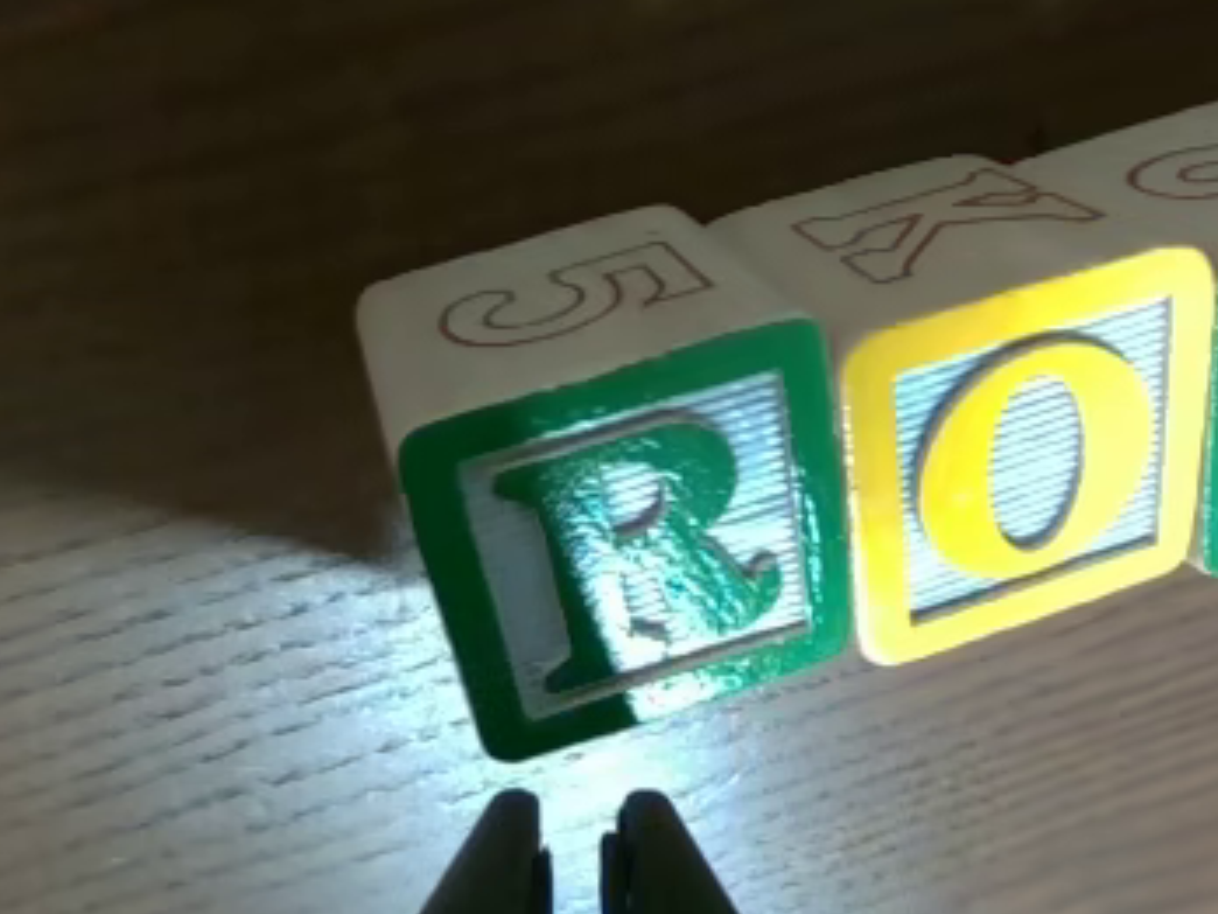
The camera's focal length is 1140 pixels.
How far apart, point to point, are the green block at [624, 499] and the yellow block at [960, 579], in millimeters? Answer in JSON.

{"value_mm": 31}

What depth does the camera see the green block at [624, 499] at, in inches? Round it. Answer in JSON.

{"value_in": 3}

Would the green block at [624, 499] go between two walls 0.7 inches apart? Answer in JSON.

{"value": false}

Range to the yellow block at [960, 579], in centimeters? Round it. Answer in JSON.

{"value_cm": 9}

